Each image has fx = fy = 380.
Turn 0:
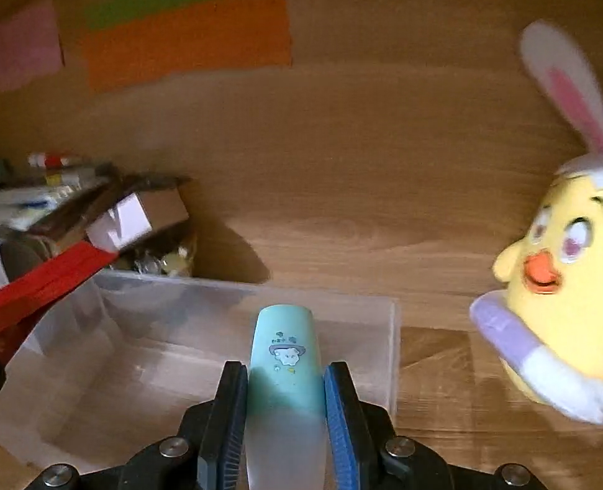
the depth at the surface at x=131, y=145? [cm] approximately 35.0 centimetres
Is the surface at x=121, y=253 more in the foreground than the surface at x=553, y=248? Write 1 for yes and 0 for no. 0
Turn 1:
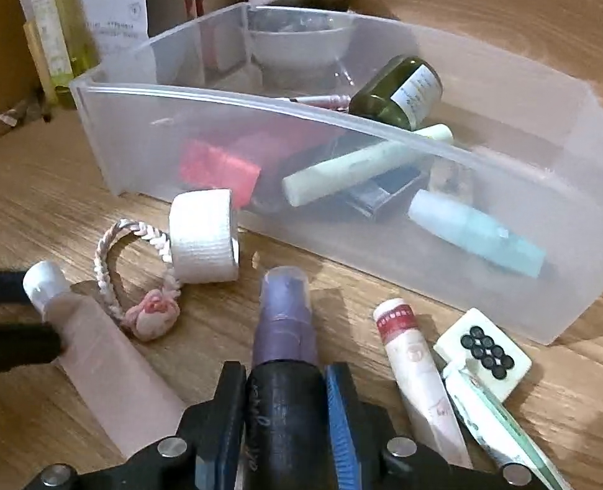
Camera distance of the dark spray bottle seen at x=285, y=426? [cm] approximately 9.6 centimetres
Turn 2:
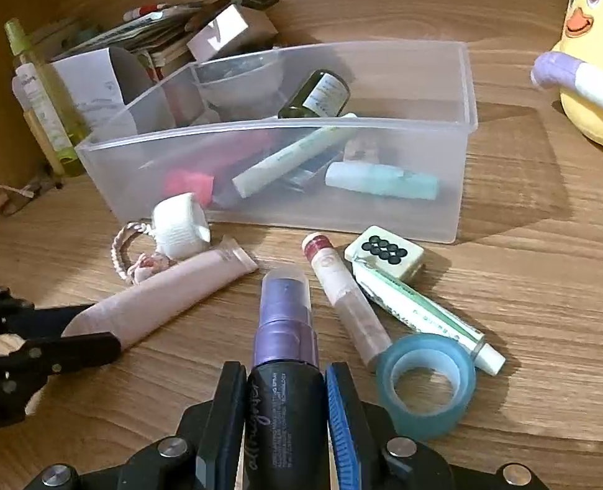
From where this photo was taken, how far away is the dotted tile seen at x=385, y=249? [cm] approximately 18.6 centimetres
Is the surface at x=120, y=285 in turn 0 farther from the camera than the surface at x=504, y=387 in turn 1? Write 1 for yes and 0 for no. 1
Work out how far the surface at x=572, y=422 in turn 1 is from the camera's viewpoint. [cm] approximately 11.7 centimetres
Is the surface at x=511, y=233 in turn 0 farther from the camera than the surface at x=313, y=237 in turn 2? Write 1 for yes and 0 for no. 1
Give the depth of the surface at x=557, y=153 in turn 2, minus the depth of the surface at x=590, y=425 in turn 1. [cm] 13.3 centimetres
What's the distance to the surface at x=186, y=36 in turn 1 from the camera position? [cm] approximately 21.5 centimetres
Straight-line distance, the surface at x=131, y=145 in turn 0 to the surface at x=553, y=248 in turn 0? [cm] approximately 37.3 centimetres
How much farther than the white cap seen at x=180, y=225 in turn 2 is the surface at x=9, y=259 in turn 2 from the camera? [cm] approximately 9.6 centimetres
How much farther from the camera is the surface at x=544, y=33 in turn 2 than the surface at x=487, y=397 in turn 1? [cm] 18.0 centimetres
